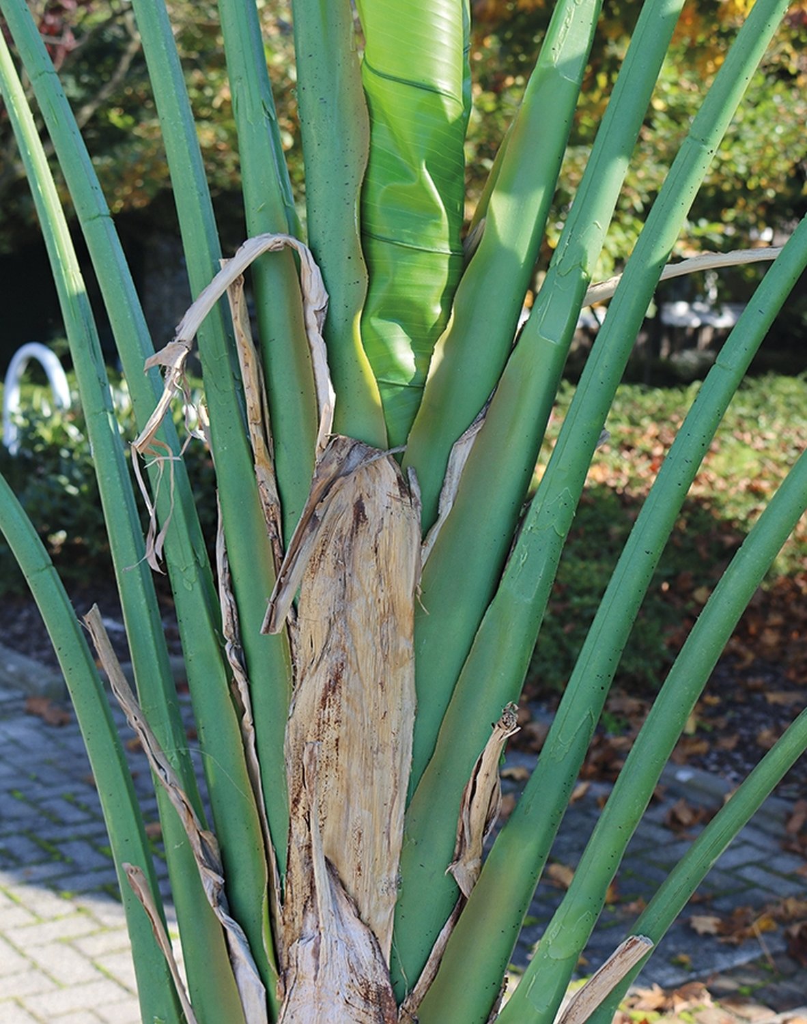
(1) Do you think the dried brown leaf sheath at (349, 716) or the gray paving stone at (74, 999) is closer to the camera?
Solution: the dried brown leaf sheath
(2) Do you think the dried leaf tip at (481, 804) or the surface at (59, 840) is closer to the camera?
Solution: the dried leaf tip at (481, 804)
(3) I need to know if the surface at (423, 745) is closer than 0.7 m to the camera. True or false?
Solution: false
